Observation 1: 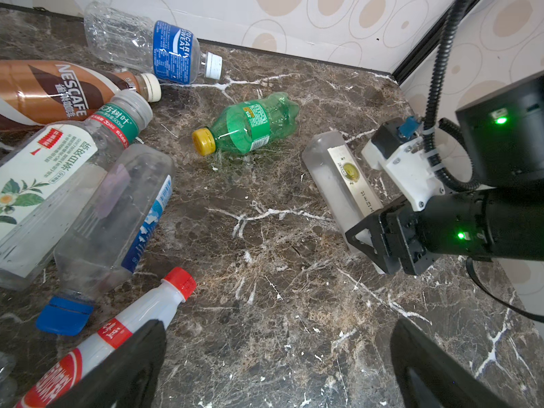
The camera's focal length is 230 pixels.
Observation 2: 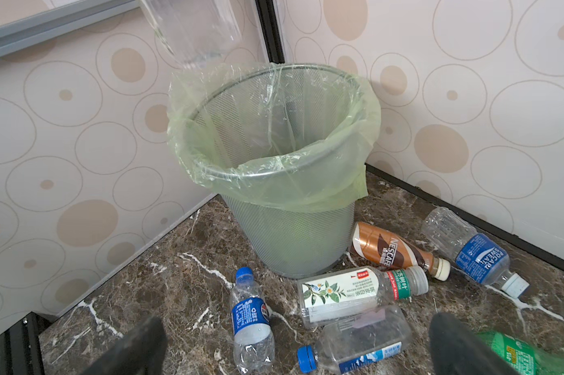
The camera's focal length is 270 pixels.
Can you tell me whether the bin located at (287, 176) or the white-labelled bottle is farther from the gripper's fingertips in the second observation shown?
the white-labelled bottle
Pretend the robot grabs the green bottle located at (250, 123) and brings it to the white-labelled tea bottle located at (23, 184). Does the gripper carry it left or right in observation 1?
left
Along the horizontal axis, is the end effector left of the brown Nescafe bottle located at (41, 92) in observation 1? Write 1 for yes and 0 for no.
0
